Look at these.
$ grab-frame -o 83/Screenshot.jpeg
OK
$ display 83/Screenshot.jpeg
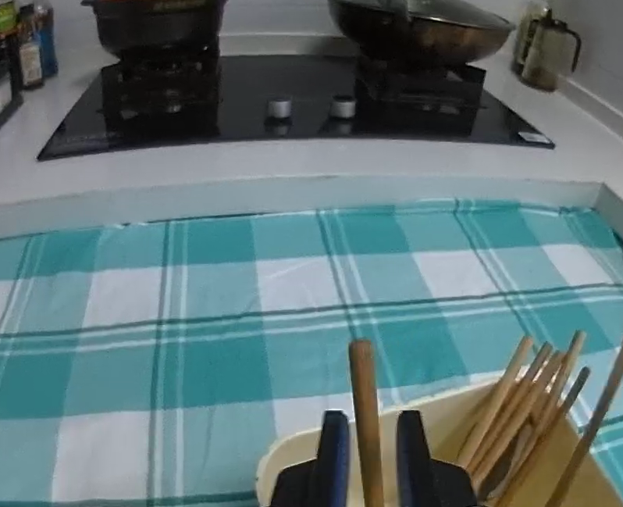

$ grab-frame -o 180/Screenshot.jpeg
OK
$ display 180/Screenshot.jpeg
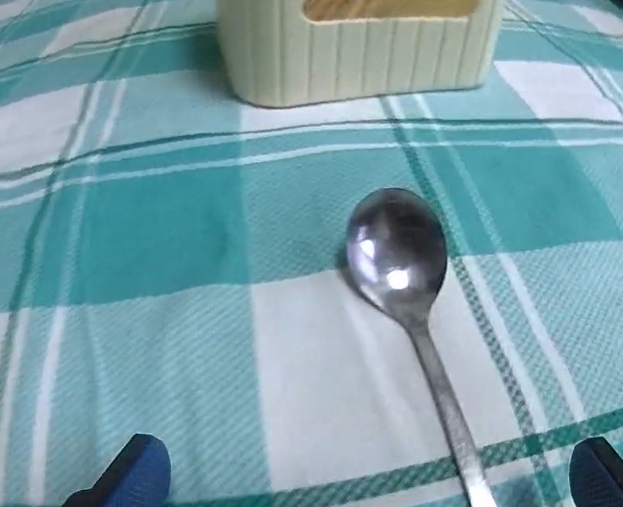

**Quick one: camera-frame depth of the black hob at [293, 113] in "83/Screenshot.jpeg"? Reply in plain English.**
Close to 66.6 cm.

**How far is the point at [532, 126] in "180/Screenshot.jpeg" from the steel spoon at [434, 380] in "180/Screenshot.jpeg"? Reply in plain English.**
~17.7 cm

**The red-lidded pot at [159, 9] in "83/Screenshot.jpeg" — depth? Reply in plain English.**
Estimated at 59.2 cm.

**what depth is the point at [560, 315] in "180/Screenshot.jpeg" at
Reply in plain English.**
The point at [560, 315] in "180/Screenshot.jpeg" sits about 16.0 cm away.

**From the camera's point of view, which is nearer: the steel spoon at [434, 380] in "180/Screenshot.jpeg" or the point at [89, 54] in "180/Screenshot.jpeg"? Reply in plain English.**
The steel spoon at [434, 380] in "180/Screenshot.jpeg" is closer.

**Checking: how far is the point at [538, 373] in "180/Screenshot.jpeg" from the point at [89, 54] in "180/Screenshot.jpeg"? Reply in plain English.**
Estimated: 35.7 cm.

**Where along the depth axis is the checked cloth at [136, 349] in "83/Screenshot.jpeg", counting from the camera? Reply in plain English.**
I'd estimate 39.2 cm.

